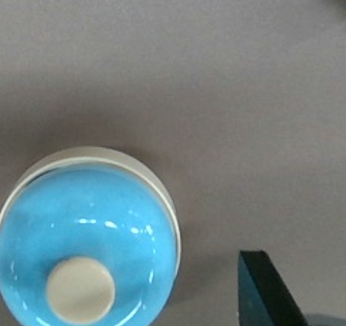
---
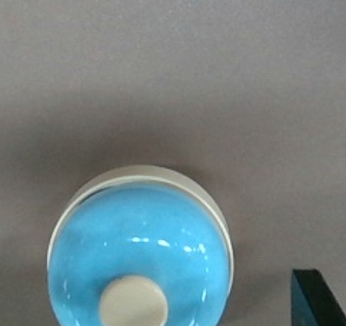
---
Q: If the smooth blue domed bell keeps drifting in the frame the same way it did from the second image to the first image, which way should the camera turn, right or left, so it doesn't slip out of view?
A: Left.
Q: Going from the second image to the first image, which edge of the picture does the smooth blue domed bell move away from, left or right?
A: Right.
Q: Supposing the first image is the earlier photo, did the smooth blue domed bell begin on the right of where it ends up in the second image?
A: No.
